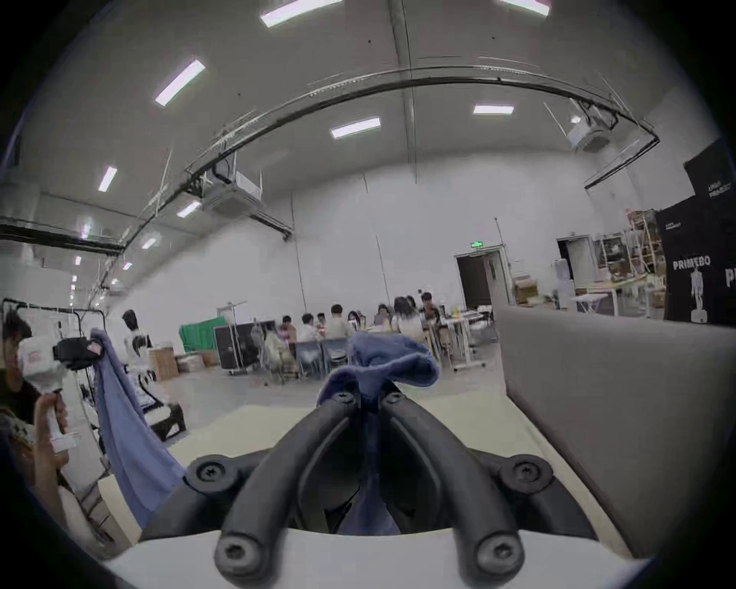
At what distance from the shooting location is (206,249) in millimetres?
7612

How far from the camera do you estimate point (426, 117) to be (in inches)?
165.86

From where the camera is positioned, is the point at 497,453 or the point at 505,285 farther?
the point at 505,285

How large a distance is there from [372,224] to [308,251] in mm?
2186

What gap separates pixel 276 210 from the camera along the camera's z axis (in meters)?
6.964

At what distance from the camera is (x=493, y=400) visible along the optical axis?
101.6cm

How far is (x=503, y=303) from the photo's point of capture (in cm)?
589.7

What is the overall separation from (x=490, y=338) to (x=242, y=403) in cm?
493.5

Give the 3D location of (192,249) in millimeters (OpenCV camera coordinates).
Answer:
(-8028, -2108, 7789)

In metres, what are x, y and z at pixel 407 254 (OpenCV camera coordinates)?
(1.123, -1.142, 6.073)

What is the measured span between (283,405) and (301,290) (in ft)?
14.453

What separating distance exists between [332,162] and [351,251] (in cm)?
280.2

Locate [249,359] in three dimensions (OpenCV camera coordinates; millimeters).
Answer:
(-3167, 1730, 5166)

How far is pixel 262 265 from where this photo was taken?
699.3cm

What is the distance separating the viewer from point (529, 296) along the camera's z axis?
4.870 meters

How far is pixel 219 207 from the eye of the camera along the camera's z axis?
308.2 centimetres

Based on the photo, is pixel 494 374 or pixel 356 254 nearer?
pixel 494 374

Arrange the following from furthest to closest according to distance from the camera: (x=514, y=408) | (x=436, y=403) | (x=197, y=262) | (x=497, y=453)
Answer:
1. (x=197, y=262)
2. (x=436, y=403)
3. (x=514, y=408)
4. (x=497, y=453)

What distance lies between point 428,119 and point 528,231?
14.407 feet

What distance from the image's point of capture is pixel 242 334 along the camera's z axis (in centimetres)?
513.7

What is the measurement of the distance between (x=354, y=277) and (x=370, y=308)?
99.7cm

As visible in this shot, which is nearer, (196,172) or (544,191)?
(196,172)

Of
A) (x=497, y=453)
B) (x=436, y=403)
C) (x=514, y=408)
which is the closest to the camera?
(x=497, y=453)
